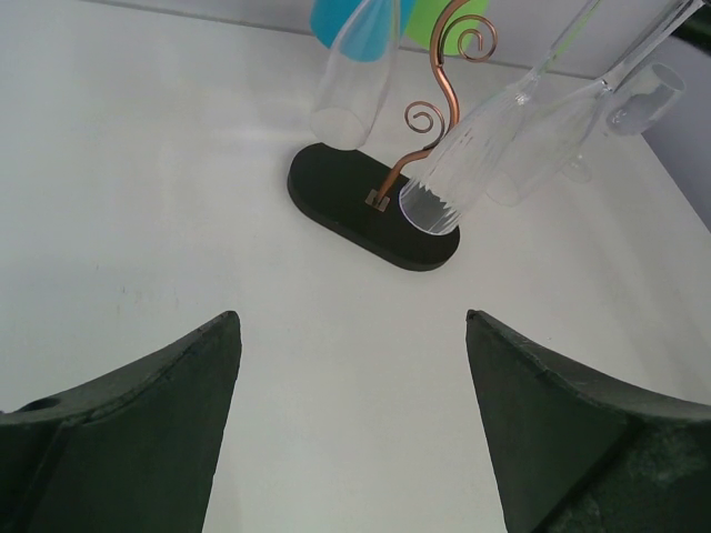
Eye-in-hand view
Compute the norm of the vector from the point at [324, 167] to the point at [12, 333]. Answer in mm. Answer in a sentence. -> I get 339 mm.
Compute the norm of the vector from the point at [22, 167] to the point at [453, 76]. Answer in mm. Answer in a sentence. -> I get 628 mm.
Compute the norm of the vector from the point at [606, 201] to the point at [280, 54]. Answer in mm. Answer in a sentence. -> I get 552 mm.
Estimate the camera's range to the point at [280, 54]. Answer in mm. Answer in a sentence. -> I'd say 623 mm.
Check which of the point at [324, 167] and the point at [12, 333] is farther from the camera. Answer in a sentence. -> The point at [324, 167] lies farther out.
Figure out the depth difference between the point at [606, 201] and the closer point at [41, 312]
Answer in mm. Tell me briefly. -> Around 331 mm, I think.
